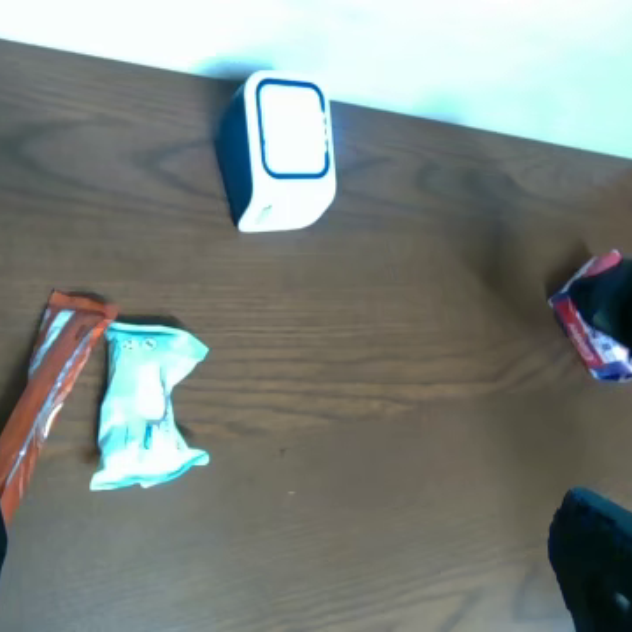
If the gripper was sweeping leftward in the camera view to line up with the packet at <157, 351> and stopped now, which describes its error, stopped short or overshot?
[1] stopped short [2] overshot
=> [1] stopped short
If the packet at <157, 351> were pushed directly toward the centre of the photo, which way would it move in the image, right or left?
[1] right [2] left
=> [1] right
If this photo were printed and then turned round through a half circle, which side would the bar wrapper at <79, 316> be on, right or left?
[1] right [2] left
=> [1] right
